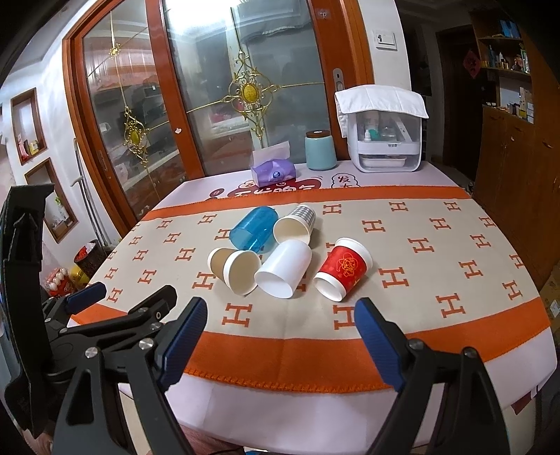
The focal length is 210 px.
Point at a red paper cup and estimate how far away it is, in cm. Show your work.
Pixel: (349, 261)
Endpoints: (319, 292), (362, 245)
Span in the image = √((362 − 319)² + (292 − 245)²) = 64 px
True span ≈ 9.6 cm
Depth = focal length × true span ÷ span in the image = 210 × 9.6 ÷ 64 = 31.5 cm
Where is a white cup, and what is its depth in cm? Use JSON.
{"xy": [279, 277], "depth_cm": 30.0}
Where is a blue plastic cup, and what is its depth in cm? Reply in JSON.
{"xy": [251, 234], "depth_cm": 39.7}
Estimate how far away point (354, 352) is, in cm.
23.9
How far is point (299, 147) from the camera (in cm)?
83.2
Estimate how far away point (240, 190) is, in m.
0.706
